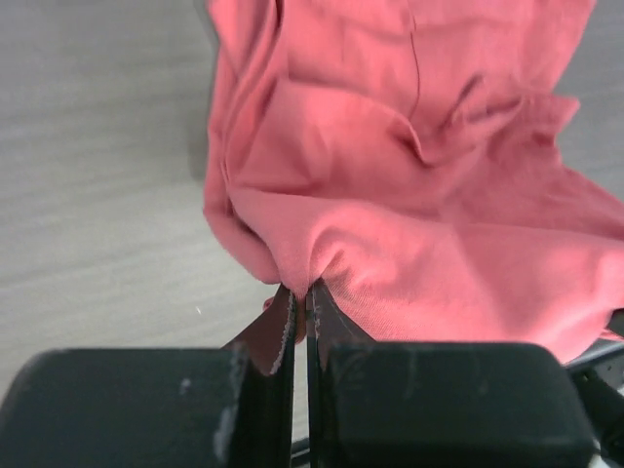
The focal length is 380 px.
Q: What distance separates point (190, 154) from the camera?
[A] 89.4 cm
[B] 23.3 cm
[C] 45.7 cm
A: B
Q: Say how much deeper point (525, 89) sits than point (245, 21).
[A] 1.8 cm
[B] 6.5 cm
[C] 3.4 cm
A: B
Q: How far does point (182, 169) sit from point (525, 89)?
[A] 24.8 cm
[B] 12.4 cm
A: A
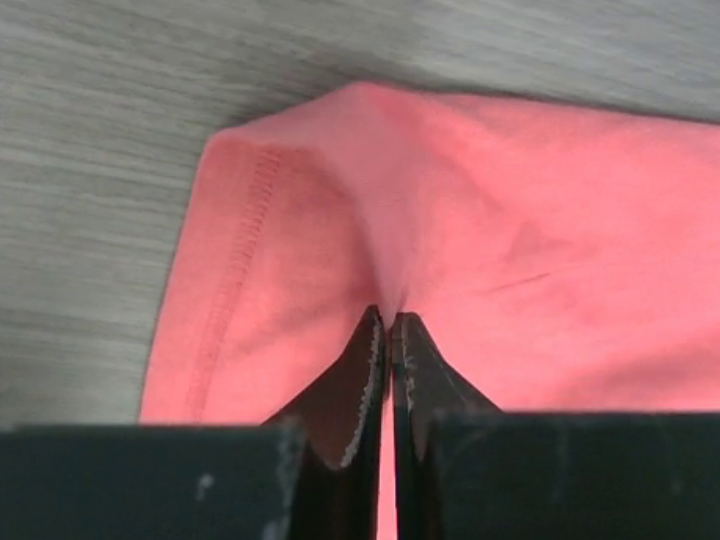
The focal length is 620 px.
Q: What distance separates point (141, 126) from the camera?
[A] 6.8 cm
[B] 25.9 cm
[C] 16.6 cm
[D] 10.6 cm
A: C
Q: Say how much deeper point (617, 374) sits than point (643, 74).
[A] 2.8 cm
[B] 4.0 cm
A: B
Q: How far does point (643, 74) sit from point (443, 201)?
[A] 7.2 cm
[B] 3.5 cm
[C] 14.8 cm
[D] 30.4 cm
A: A
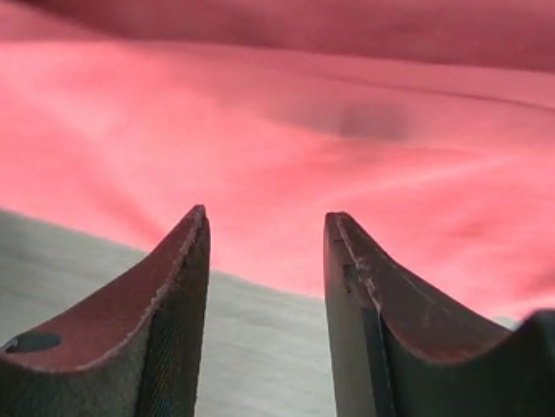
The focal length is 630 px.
Q: What distance separates point (180, 20) from the camera?
[A] 40.0 cm
[B] 18.9 cm
A: B
Q: Say how much deeper point (230, 224) sits than point (544, 202).
[A] 5.8 cm
[B] 3.0 cm
[C] 1.6 cm
A: B
Q: How far does point (332, 237) sit from point (328, 49)?
[A] 7.3 cm
[B] 11.6 cm
A: A
